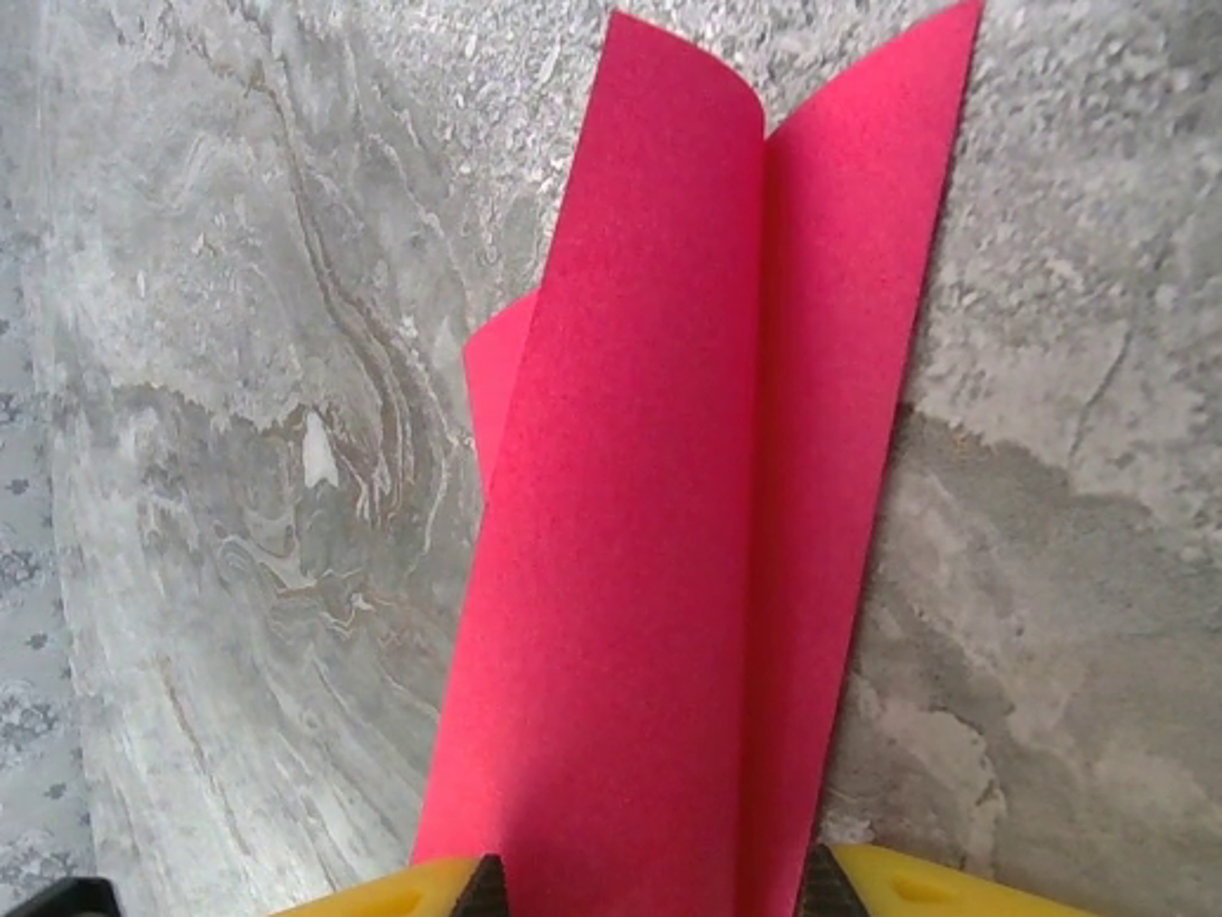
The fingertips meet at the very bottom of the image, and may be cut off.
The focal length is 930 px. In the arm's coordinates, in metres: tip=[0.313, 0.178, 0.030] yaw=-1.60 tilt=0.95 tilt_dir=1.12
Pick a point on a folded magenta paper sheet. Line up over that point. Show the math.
Folded magenta paper sheet: pixel (670, 450)
Going straight down, the gripper lands at: (668, 890)
Error right in the image ~ 0.001 m
Error up in the image ~ 0.045 m
Image right, in the arm's axes = (cos(yaw), sin(yaw)) = (cos(-1.60), sin(-1.60)) = (-0.029, -1.000)
Image up, in the arm's axes = (-sin(yaw), cos(yaw)) = (1.000, -0.029)
Move = error right * image right + error up * image up = 0.001 * (-0.029, -1.000) + 0.045 * (1.000, -0.029) = (0.045, -0.002) m
Goal = tip + move = (0.313, 0.178) + (0.045, -0.002) = (0.358, 0.176) m
Length of the move = sqrt(0.045**2 + (-0.002)**2) = 0.045 m
Already lined up (within 0.02 m)? 0.045 >= 0.02, so no
